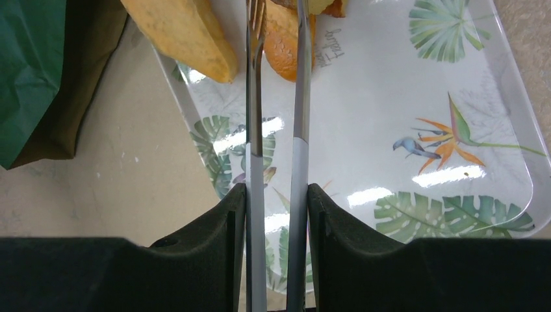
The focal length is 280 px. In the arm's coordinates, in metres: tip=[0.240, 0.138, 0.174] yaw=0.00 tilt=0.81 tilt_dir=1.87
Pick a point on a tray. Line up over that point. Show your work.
Tray: pixel (429, 160)
Spot straight below the gripper: (323, 157)
Offset right in the image: about 0.103 m
Offset up in the image: about -0.002 m
Image right, in the arm's axes = (cos(yaw), sin(yaw)) = (cos(0.00), sin(0.00)) = (1.000, 0.000)
Image up, in the arm's axes = (-sin(yaw), cos(yaw)) = (0.000, 1.000)
Move = offset right * image right + offset up * image up = 0.103 * (1.000, 0.000) + (-0.002) * (0.000, 1.000) = (0.103, -0.002) m
Goal = tip + move = (0.240, 0.138) + (0.103, -0.002) = (0.343, 0.136) m
Distance to move = sqrt(0.103^2 + (-0.002)^2) = 0.103 m
Lined up before moving (within 0.02 m)? 0.103 >= 0.02, so no
